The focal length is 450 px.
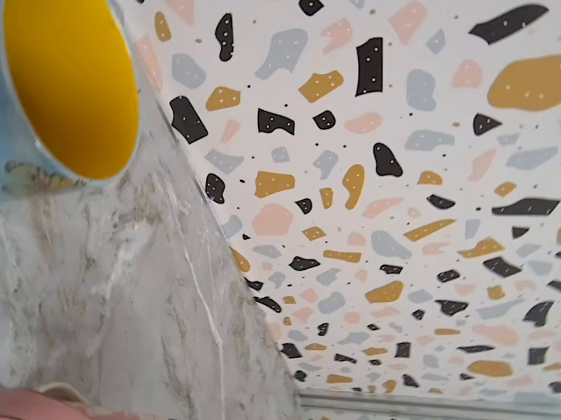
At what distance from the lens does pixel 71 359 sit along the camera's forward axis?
0.988 ft

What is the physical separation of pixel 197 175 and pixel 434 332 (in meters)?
0.451

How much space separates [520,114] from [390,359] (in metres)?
0.479

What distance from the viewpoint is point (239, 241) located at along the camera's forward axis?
66.3 centimetres

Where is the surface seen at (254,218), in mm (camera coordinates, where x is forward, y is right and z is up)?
(627, -40, -14)

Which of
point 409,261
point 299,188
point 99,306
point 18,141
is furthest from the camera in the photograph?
point 409,261

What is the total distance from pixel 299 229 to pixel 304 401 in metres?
0.488

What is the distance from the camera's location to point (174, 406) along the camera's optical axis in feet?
1.427

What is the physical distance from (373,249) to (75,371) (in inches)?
17.29

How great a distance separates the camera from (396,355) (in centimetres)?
82.5

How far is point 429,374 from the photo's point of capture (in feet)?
2.801

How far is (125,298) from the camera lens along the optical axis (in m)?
0.375

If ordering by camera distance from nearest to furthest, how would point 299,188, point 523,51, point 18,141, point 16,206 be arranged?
point 18,141
point 16,206
point 523,51
point 299,188

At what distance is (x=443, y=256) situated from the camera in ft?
2.093

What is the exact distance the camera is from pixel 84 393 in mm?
310

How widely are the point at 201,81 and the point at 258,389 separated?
0.432m

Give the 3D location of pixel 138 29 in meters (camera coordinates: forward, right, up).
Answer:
(0.455, -0.143, 0.165)

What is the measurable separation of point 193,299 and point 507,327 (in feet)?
1.591

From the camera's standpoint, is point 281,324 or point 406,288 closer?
point 406,288

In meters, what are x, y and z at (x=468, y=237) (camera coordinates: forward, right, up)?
(0.611, 0.220, -0.037)

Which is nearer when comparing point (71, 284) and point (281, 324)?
point (71, 284)

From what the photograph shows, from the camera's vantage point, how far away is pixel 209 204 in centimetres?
61.0
